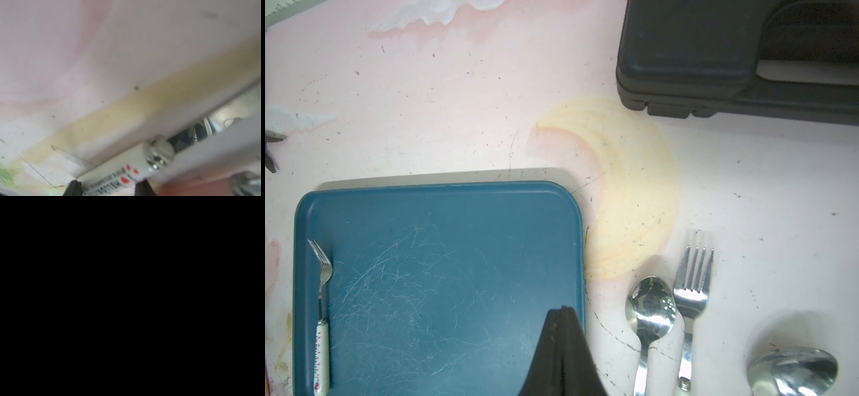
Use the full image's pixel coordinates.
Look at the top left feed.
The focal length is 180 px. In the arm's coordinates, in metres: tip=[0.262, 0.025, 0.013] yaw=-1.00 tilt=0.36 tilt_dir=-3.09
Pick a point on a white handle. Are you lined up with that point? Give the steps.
White handle: at (116, 175)
Where the gripper would land: (111, 179)
Error right in the image ≈ 0.003 m
Error up in the image ≈ 0.031 m
Image right, in the arm's axes = (cos(yaw), sin(yaw)) = (cos(-1.00), sin(-1.00)) = (0.540, -0.841)
Image up, in the arm's axes = (-sin(yaw), cos(yaw)) = (0.841, 0.540)
Move = error right × image right + error up × image up = 0.003 × (0.540, -0.841) + 0.031 × (0.841, 0.540) = (0.028, 0.014) m
Goal = tip + move = (0.262, 0.025) + (0.028, 0.014) = (0.290, 0.039) m
Length of the move = √(0.028² + 0.014²) = 0.031 m
Lined up (within 0.02 m)? 0.031 ≥ 0.02, so no
